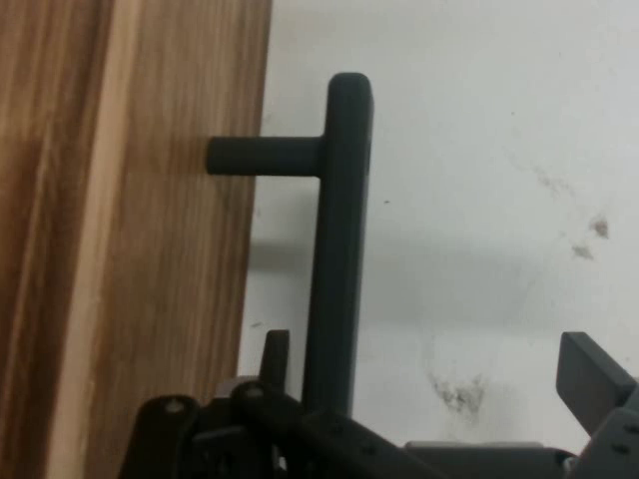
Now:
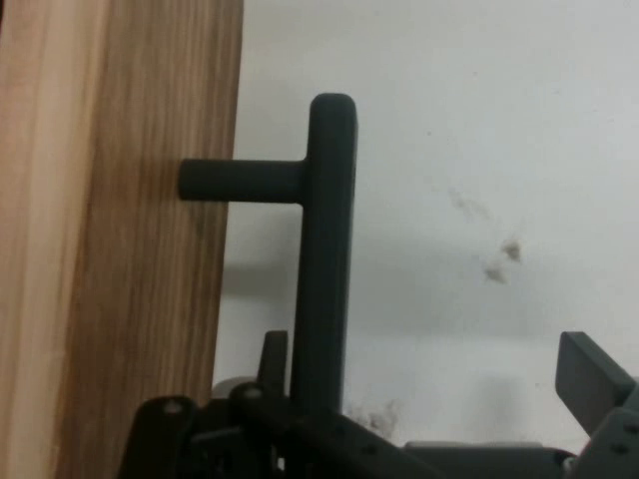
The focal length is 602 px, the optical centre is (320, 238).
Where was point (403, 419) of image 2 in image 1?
[490, 393]
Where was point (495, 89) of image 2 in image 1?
[580, 67]
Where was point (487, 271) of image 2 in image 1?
[574, 248]
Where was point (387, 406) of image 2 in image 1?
[473, 380]
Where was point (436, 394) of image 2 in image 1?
[523, 369]
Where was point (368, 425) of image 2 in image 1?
[454, 399]
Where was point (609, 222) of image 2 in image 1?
out of view
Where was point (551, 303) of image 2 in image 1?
out of view
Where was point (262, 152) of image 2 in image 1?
hidden
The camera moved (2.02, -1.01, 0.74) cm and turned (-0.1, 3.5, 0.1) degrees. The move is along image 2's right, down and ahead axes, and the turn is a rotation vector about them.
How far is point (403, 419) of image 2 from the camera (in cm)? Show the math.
In image 1: (490, 393)
Lens distortion: small
With the camera's turn undone = (490, 393) rotated by (0.1, -3.5, -0.1) degrees = (451, 389)
Parallax in x = 451 − 403 = 48 px
Pixels from centre = 451 − 320 = 131 px
Depth = (focal length × move right − pixels from centre × move ahead) ÷ parallax = (602 × 2.02 − 131 × 0.74) ÷ 48 = (1216.04 − 96.94) ÷ 48 = 1119.1 ÷ 48 = 23.3 cm
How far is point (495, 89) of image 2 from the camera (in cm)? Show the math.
In image 1: (580, 67)
Lens distortion: small
With the camera's turn undone = (580, 67) rotated by (0.1, -3.5, -0.1) degrees = (537, 70)
Parallax in x = 537 − 495 = 42 px
Pixels from centre = 537 − 320 = 217 px
Depth = (focal length × move right − pixels from centre × move ahead) ÷ parallax = (602 × 2.02 − 217 × 0.74) ÷ 42 = (1216.04 − 160.58) ÷ 42 = 1055.46 ÷ 42 = 25.1 cm
